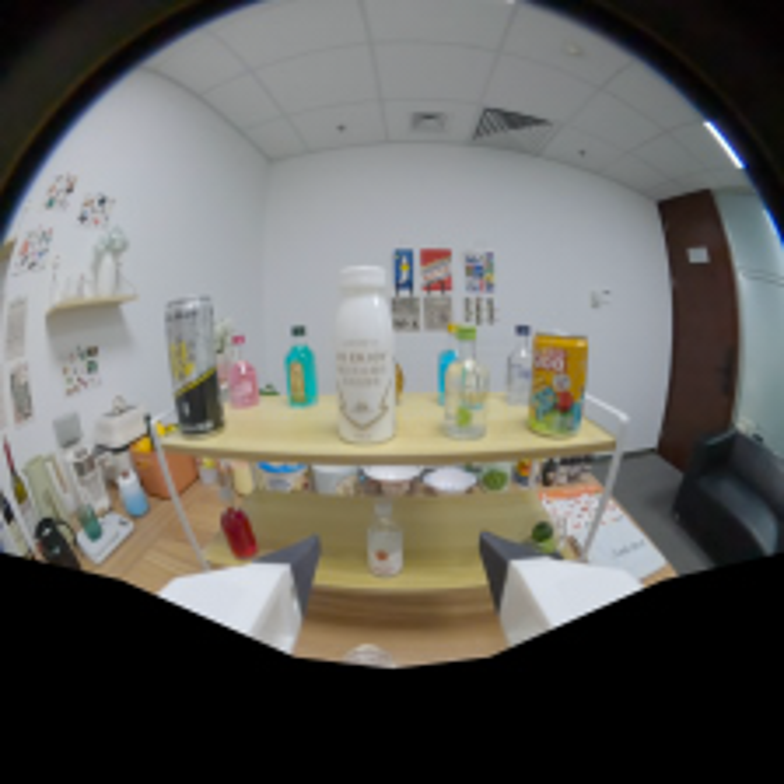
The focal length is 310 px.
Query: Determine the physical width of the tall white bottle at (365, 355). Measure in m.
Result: 0.046 m.
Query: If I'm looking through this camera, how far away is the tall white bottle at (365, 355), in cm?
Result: 24.1 cm.
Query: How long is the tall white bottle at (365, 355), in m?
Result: 0.146 m.
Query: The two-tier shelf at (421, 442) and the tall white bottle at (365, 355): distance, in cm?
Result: 8.9 cm.
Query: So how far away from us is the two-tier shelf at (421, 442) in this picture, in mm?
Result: 262 mm.
